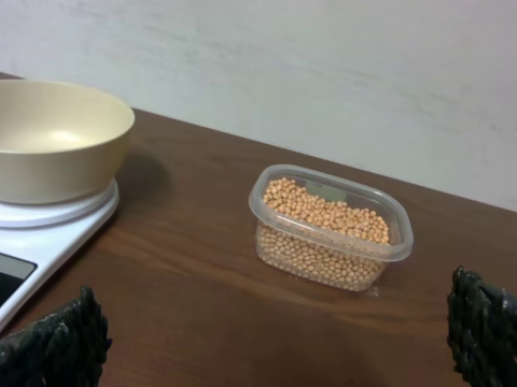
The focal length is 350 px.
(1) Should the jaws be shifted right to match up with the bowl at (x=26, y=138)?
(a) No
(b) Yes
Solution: a
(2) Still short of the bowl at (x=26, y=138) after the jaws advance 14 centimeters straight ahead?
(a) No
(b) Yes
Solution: b
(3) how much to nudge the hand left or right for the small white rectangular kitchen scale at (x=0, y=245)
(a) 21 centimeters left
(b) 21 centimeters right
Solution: a
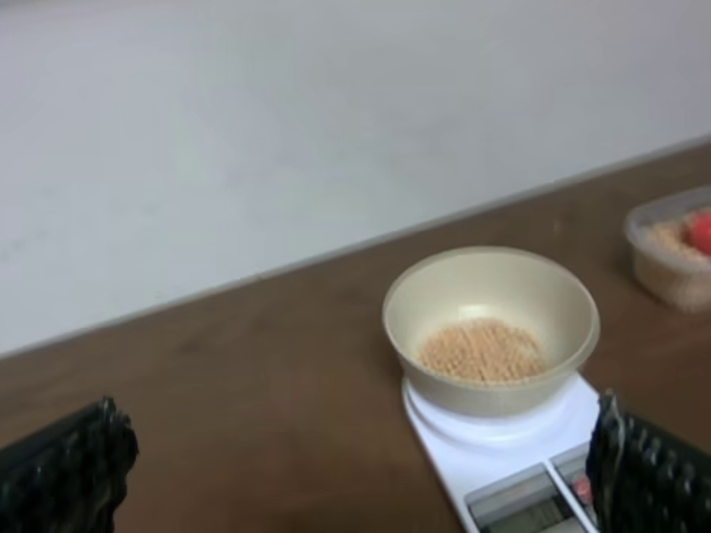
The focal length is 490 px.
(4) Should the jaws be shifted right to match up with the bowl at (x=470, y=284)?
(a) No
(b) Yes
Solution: b
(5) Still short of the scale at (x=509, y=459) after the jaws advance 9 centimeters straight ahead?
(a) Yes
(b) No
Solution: a
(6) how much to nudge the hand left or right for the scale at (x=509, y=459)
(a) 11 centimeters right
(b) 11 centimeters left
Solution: a
